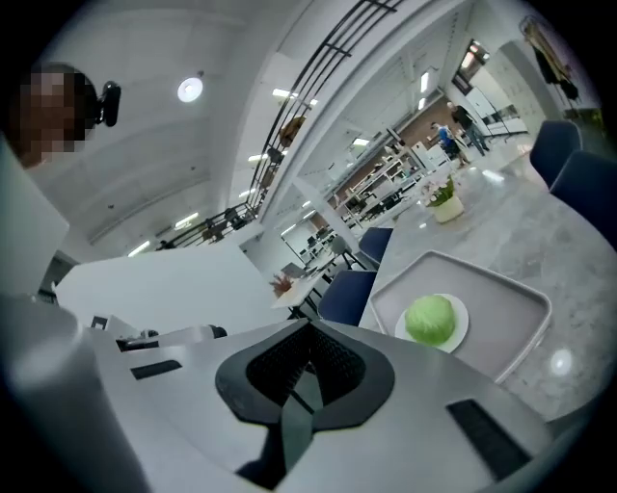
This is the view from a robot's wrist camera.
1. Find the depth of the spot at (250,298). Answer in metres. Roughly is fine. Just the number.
2.6
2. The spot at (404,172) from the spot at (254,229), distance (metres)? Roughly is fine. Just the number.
4.6
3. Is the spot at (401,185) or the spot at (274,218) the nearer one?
spot at (401,185)
